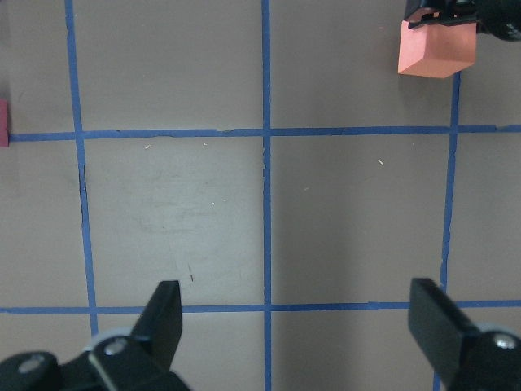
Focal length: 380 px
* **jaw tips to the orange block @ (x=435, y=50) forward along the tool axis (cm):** 28.5
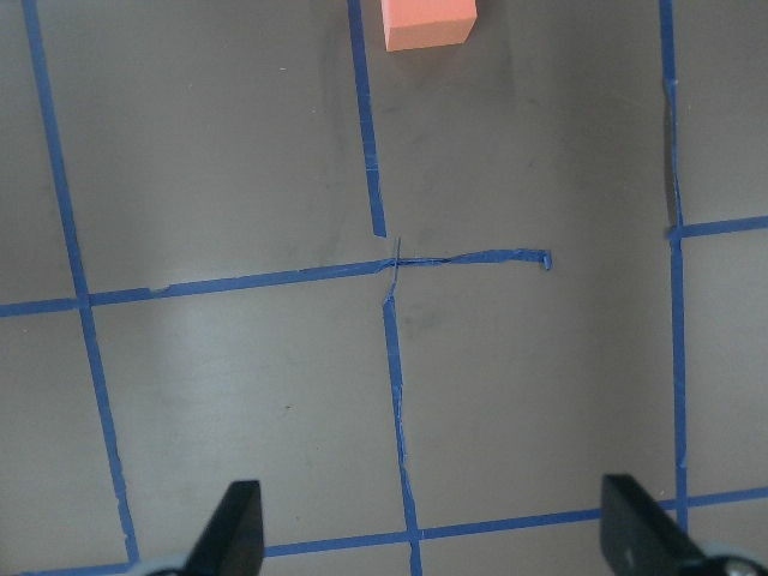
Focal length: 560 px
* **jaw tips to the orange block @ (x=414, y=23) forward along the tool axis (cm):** 23.3
